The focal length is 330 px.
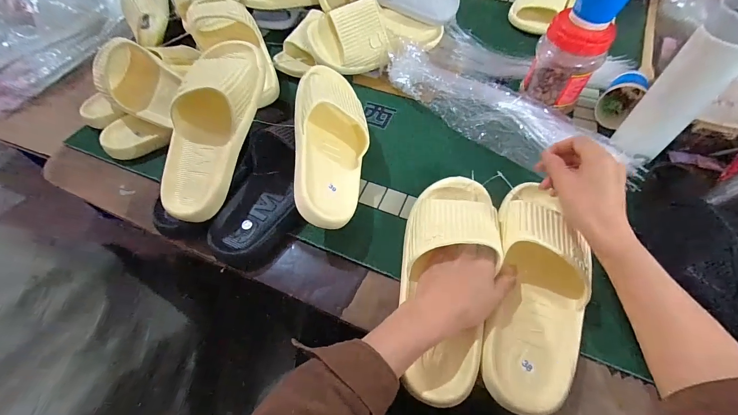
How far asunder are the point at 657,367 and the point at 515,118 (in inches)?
15.01

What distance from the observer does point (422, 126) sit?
1.757 feet

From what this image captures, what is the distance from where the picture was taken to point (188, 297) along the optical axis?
558 mm

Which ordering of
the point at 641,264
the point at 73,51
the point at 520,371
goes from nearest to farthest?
the point at 641,264 < the point at 520,371 < the point at 73,51

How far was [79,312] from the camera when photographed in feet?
1.393

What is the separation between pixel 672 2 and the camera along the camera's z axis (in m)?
0.756

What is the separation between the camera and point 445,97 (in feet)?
1.831

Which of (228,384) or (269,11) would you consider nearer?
(228,384)

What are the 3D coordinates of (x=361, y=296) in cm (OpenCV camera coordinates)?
(-0.9, 10.6, 38.7)

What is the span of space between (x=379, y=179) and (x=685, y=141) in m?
0.472

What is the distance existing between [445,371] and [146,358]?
0.432 meters

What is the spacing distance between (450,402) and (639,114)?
456mm

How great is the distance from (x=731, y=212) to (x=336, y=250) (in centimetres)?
50.3

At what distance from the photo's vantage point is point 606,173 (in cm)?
32.7

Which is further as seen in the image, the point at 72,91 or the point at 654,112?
the point at 72,91

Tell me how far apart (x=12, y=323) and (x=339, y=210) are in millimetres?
384

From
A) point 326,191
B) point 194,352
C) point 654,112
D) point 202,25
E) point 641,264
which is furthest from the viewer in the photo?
point 194,352

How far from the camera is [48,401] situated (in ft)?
1.187

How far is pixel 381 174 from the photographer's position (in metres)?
0.486

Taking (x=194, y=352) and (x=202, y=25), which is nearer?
(x=202, y=25)

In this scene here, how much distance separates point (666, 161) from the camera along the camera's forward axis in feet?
1.608

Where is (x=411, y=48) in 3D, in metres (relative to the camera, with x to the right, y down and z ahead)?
(0.074, -0.278, 0.567)

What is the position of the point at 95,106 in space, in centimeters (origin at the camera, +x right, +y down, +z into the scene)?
(-44.3, -16.3, 52.7)
